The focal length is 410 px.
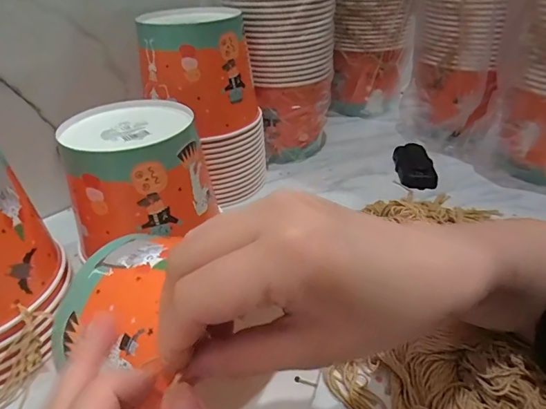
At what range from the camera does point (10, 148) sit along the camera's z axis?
1.636ft

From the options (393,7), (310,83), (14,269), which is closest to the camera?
(14,269)

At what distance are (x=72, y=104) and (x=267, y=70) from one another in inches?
10.44

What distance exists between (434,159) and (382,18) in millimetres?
264

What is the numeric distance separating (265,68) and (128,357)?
447 mm

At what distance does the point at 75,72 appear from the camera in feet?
1.717

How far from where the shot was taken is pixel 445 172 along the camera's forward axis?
62.5 cm

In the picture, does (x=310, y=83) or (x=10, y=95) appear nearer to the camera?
(x=10, y=95)

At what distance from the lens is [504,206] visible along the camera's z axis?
54.0 cm

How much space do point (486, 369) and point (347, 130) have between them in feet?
1.707

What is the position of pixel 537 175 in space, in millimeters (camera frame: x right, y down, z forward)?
(374, -42, 575)

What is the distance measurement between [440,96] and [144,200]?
498 millimetres

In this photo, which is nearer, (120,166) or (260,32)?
(120,166)

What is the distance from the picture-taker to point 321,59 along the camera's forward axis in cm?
59.3

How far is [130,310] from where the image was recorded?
23.6 cm

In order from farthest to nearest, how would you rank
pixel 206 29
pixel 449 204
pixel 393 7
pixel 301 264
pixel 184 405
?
pixel 393 7, pixel 449 204, pixel 206 29, pixel 184 405, pixel 301 264

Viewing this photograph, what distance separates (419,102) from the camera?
0.675 metres

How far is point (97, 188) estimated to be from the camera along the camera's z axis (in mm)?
368

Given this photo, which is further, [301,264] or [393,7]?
[393,7]

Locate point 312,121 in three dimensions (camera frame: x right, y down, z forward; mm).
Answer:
(62, -131, 643)

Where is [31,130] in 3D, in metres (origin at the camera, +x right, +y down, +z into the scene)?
(-0.304, -0.093, 0.511)

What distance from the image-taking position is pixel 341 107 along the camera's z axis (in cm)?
81.8

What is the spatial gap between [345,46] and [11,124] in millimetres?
540
